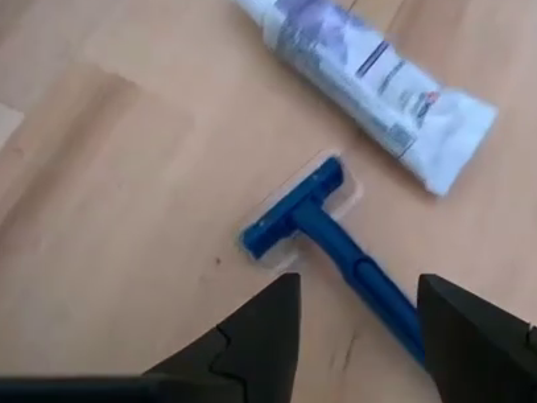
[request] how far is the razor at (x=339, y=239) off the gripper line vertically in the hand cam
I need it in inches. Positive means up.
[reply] 0.3
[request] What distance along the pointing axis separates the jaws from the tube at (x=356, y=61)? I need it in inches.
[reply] 2.0
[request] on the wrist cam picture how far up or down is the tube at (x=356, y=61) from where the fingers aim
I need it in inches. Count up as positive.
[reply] 2.2
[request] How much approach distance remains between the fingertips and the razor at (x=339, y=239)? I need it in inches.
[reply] 0.9
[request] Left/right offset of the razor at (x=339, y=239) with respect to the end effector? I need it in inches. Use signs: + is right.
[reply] -0.2
